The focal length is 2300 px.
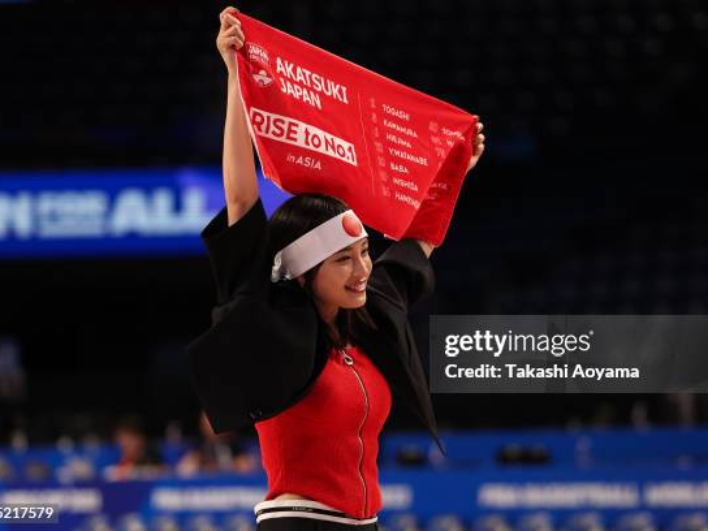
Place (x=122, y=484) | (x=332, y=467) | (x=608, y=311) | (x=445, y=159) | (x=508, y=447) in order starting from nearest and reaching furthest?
(x=332, y=467) < (x=445, y=159) < (x=122, y=484) < (x=508, y=447) < (x=608, y=311)

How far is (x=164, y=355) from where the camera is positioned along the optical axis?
26.0m

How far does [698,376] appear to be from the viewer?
711 cm

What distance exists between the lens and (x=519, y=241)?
25888 millimetres

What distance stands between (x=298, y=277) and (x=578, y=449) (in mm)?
11188

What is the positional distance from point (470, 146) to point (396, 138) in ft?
1.11

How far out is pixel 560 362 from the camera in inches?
279

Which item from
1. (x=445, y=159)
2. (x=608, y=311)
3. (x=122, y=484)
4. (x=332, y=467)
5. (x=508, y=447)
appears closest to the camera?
(x=332, y=467)

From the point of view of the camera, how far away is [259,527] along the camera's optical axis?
547cm

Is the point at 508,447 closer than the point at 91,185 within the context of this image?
Yes

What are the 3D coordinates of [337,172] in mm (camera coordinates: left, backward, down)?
(43, -6029, -244)

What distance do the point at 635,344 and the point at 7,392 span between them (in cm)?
1935

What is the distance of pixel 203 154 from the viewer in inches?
919

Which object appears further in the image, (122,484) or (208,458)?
(208,458)

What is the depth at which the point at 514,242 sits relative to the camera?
25916mm

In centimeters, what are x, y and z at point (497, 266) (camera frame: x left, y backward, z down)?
(-160, -2563, 1)

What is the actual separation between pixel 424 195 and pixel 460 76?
1840cm

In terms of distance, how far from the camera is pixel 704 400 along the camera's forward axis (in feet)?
60.5

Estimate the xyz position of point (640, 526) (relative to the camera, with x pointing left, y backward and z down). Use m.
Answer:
(-1.55, -12.45, 1.41)

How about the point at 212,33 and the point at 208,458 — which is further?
the point at 212,33

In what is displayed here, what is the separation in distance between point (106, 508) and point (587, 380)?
5.72 metres

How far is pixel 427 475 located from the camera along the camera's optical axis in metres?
13.3

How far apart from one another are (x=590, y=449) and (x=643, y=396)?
6.36 feet
